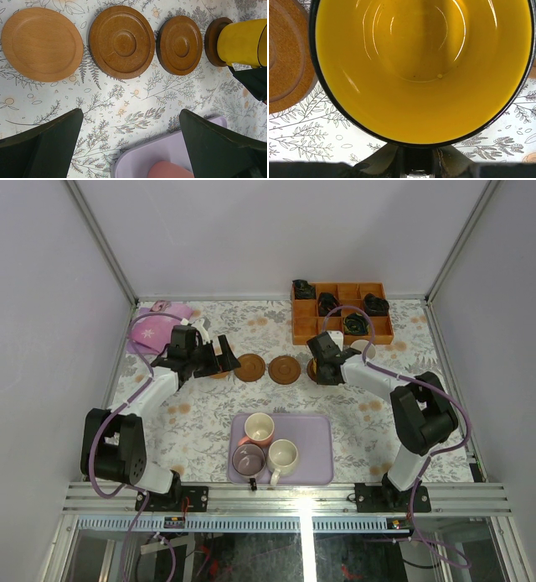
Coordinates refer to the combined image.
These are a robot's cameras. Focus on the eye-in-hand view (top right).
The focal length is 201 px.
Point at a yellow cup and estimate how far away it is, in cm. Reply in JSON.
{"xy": [423, 56], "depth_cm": 14.6}
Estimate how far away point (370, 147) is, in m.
0.197
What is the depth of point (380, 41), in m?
0.136
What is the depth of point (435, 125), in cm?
9.8
